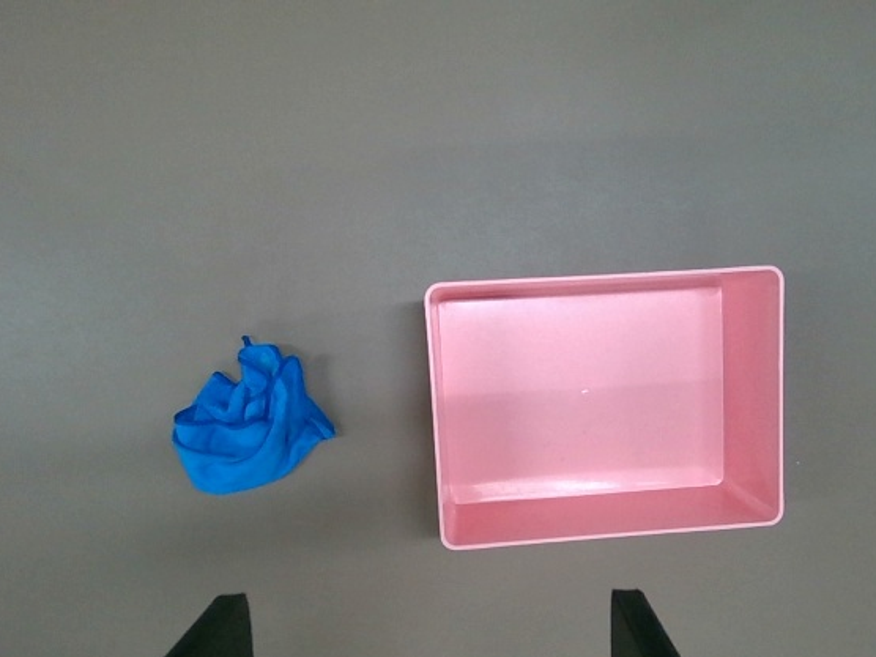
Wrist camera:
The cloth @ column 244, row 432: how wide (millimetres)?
Side to side, the width of the cloth @ column 244, row 432 is about 150 millimetres.
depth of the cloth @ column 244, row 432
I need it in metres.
From where the picture was taken, the cloth @ column 244, row 432 is about 0.605 metres away.
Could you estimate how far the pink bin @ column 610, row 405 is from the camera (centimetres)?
From the viewpoint of this photo, the pink bin @ column 610, row 405 is 64.4 centimetres away.
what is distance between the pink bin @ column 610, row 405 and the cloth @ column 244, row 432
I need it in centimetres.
The vector from the pink bin @ column 610, row 405 to the cloth @ column 244, row 432 has a length of 37.5 centimetres.
